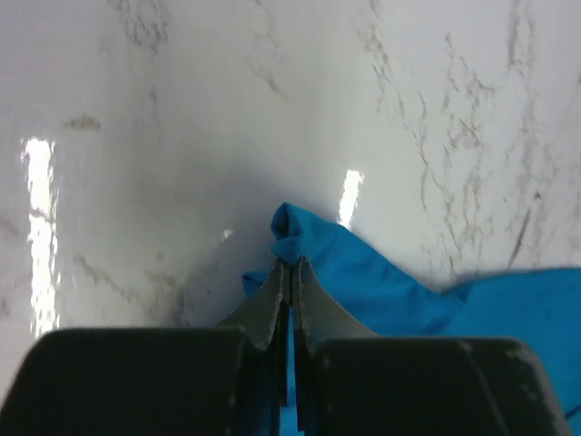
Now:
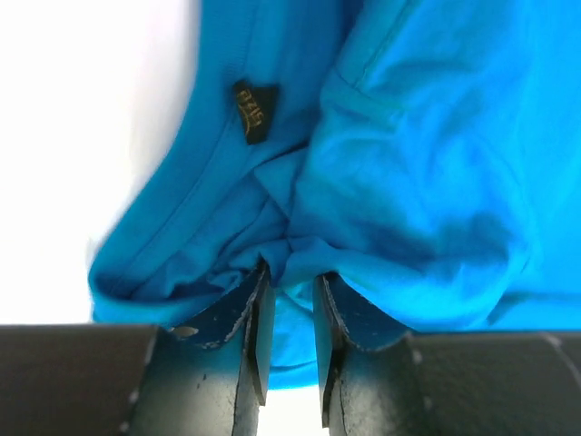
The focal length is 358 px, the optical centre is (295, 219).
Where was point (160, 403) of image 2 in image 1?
on the gripper
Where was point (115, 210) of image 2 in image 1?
out of view
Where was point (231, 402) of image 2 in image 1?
on the gripper
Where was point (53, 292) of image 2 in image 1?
out of view
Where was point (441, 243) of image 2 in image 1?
out of view
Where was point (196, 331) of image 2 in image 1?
on the gripper
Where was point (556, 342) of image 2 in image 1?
on the gripper
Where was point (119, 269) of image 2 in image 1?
out of view
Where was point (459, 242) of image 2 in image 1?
out of view
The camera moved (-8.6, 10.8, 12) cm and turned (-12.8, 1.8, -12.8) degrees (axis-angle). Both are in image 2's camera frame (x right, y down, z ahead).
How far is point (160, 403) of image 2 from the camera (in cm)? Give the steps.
Same point in image 1: it moves with the camera, so can't triangulate
Depth ≈ 4.2 cm
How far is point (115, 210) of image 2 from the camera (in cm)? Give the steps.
Same point in image 1: out of view, so can't triangulate
Depth ≈ 11.2 cm
